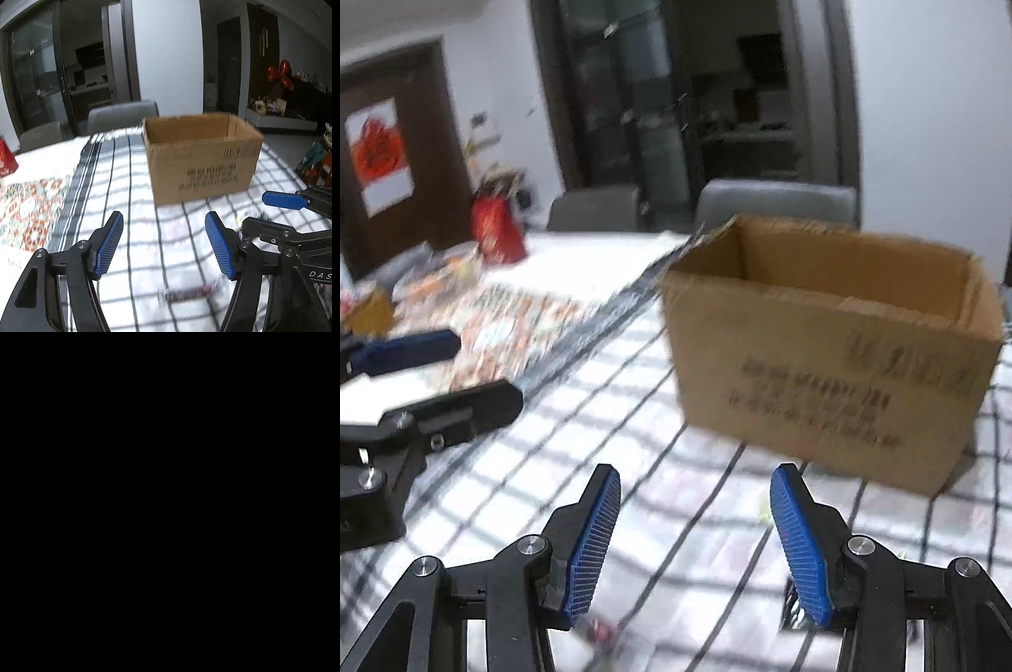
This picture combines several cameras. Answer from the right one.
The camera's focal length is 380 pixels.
Need depth of the surface at (745, 117) from the camera. Answer in a sentence.
That's 3373 mm.
Guess how far the surface at (555, 229) is from the lens. Tell me briefly.
Around 1083 mm.
How far is the surface at (820, 347) from where the picture was taken? Answer in a sentence.
The depth is 216 mm.
I'm trying to tell which is farther from the camera, the surface at (764, 255) or the surface at (501, 164). Tell me briefly.
The surface at (501, 164), I'd say.
From the camera, how far is the surface at (428, 244)? Tell me briefly.
About 1978 mm from the camera.
If I'm looking through this camera, how far away is the surface at (871, 664)? Answer in a sentence.
I'd estimate 37 mm.
